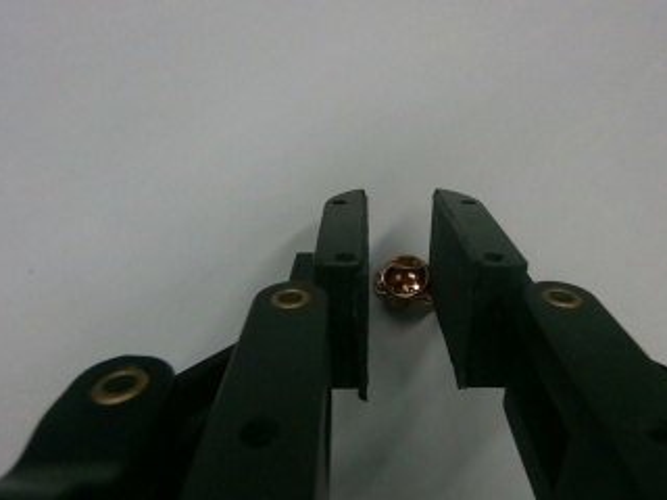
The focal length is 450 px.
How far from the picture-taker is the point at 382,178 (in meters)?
0.12

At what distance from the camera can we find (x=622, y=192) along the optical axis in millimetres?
115

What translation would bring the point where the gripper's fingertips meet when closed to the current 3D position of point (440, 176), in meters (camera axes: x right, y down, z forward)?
(0.016, -0.015, 0.013)

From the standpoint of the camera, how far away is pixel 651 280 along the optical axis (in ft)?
0.34

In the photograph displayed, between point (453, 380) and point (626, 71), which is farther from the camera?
point (626, 71)

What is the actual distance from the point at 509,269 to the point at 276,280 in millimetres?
58

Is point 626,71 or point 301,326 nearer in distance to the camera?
point 301,326

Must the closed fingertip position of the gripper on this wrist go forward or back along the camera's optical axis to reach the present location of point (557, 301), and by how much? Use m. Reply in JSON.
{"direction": "back", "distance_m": 0.037}

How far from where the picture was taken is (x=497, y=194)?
117mm

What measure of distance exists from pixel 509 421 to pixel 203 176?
0.315 ft

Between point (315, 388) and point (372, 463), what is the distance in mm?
47

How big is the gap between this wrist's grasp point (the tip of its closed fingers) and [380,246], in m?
0.006

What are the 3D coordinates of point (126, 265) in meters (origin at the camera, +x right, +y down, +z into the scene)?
(-0.051, 0.004, 0.116)

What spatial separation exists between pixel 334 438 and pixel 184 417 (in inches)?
1.59

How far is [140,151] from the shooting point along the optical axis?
13.0cm

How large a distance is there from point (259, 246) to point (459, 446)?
0.07 metres

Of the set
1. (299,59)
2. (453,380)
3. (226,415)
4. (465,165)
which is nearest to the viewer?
(226,415)

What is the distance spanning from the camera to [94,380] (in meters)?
0.06

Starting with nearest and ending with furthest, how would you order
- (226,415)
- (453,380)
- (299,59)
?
1. (226,415)
2. (453,380)
3. (299,59)

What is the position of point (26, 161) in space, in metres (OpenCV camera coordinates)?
(-0.085, -0.025, 0.131)

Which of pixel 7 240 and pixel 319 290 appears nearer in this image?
pixel 319 290

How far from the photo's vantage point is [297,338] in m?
0.07

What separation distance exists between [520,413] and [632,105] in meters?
0.10

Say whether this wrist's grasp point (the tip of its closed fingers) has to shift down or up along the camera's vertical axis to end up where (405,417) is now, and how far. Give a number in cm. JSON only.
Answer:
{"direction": "down", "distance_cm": 4.1}

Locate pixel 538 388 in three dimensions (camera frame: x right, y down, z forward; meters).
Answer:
(0.032, 0.021, 0.068)

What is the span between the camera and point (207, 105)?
13.6 cm

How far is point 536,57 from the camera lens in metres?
0.14
